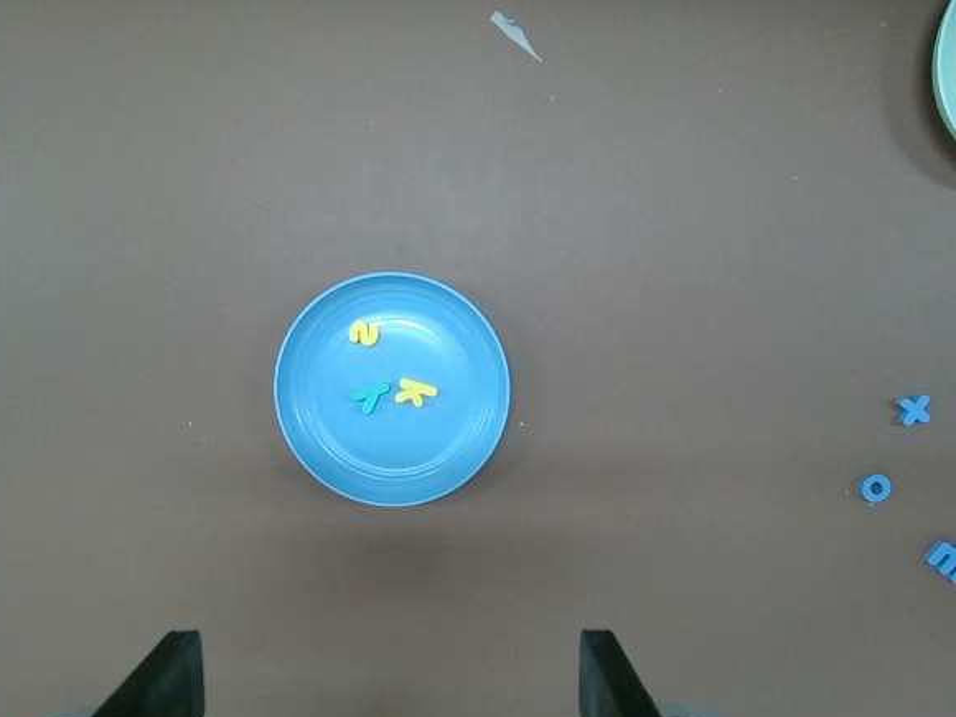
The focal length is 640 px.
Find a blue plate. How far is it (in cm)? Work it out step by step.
Pixel: (398, 330)
Edge pixels: (392, 272), (392, 505)
Apparent size = 505 - 272 = 233 px
Real size ≈ 19.7 cm
Depth = focal length * real size / apparent size = 640 * 19.7 / 233 = 54.1 cm
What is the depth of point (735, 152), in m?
0.53
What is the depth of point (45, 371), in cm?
56.5
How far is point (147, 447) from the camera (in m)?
0.57
